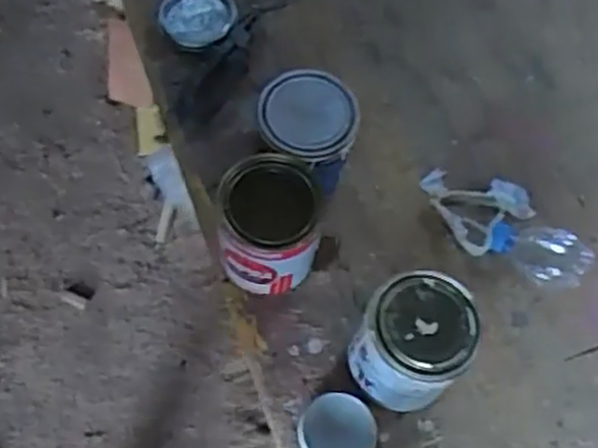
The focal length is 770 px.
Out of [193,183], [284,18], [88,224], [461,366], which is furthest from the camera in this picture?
[88,224]

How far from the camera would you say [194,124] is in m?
0.93

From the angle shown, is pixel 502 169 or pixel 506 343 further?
pixel 502 169

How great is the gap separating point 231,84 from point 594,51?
48.1 cm

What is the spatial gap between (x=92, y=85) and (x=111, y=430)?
839 mm

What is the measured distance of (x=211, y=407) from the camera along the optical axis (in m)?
1.59

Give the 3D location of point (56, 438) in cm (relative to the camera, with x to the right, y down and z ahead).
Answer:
(-49.7, 44.1, 155.6)

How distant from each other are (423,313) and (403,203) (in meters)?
0.22

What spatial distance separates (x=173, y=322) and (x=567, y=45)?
3.282ft

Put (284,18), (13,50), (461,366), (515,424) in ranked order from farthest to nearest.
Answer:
(13,50) > (284,18) > (515,424) > (461,366)

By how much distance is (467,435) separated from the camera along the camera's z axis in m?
0.80

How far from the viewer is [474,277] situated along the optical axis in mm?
873

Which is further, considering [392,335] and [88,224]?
[88,224]

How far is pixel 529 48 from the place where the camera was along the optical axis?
1011mm

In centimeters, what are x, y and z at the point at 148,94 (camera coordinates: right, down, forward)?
(-35.3, -30.2, 178.0)

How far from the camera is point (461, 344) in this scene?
0.71m

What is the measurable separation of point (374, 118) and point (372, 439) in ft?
1.26

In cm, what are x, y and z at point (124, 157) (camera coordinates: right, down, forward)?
(-41.5, -15.8, 180.9)

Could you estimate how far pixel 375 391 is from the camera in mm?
794

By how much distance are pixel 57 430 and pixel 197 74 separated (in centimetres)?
93.8

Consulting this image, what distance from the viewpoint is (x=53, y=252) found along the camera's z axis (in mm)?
1718

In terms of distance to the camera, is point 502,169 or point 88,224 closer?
point 502,169

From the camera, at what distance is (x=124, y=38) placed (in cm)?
183.2
